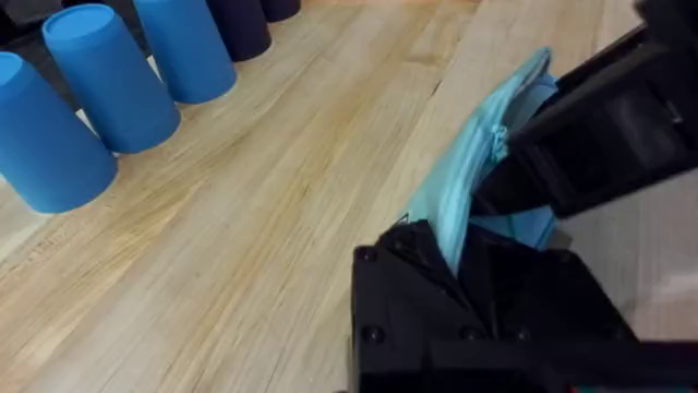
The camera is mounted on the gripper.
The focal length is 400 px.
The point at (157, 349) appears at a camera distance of 24.6 centimeters.
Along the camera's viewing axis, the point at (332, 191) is 31.8 centimeters out.
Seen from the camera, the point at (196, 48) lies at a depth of 36.5 centimeters.
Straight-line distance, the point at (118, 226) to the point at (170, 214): 4.0 centimeters.
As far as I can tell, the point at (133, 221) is 30.8 centimeters from the camera.
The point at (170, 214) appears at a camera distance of 31.0 centimeters.
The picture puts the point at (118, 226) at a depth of 30.6 centimeters.
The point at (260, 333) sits 24.9 centimeters from the camera.
